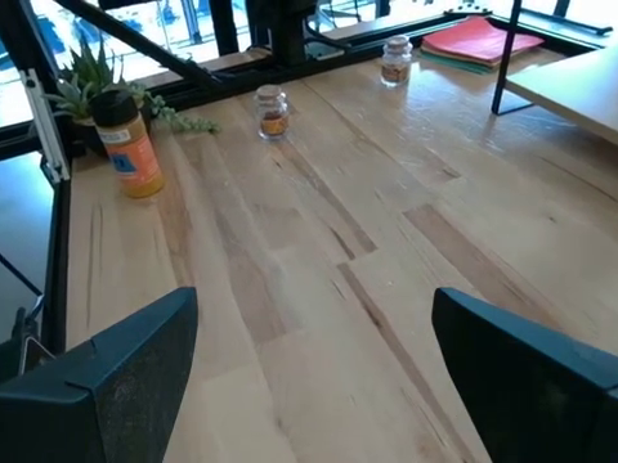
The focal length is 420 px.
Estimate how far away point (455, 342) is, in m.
0.095
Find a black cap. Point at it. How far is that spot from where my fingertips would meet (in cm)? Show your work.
Where the fingertips would meet: at (318, 305), depth ≈ 10.9 cm
Black cap: at (113, 108), depth ≈ 41.2 cm
Ahead = object depth - fingertip depth = 41.2 - 10.9 = 30.3 cm
Right of the fingertips ≈ -17.3 cm
Down from the fingertips ≈ -14.2 cm
Straight-line distance = √(ahead² + right² + down²) = √(30.3² + (-17.3)² + (-14.2)²) = 37.7 cm
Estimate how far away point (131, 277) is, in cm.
38.3
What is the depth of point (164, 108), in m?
0.575
